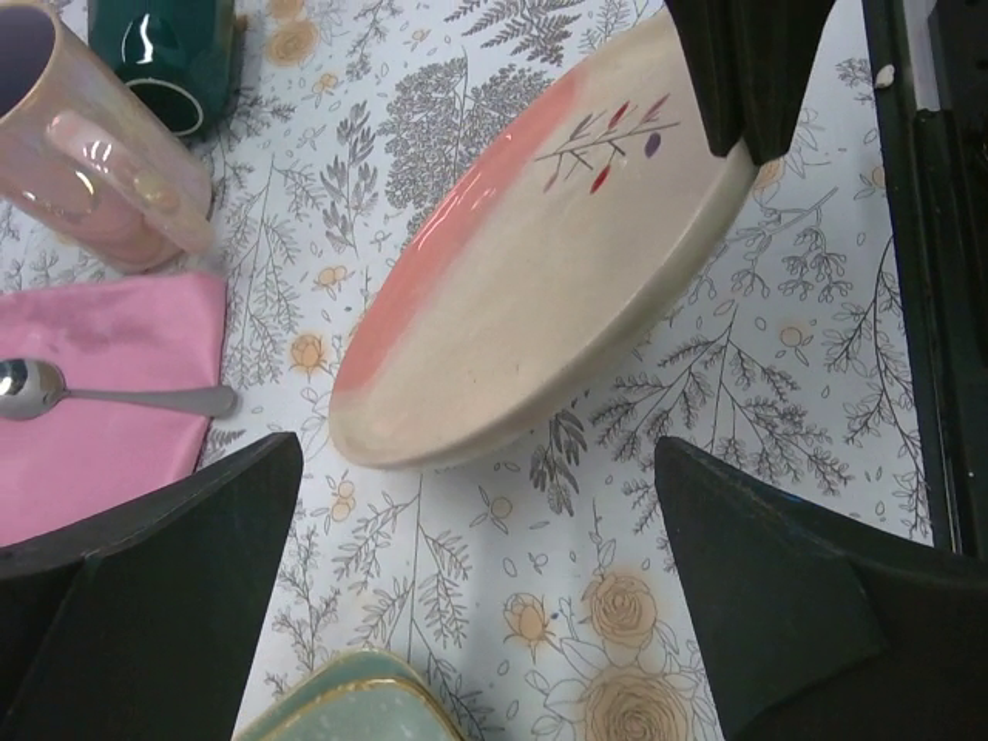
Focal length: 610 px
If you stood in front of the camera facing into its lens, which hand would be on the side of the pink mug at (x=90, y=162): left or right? right
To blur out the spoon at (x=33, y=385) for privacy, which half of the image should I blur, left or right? left
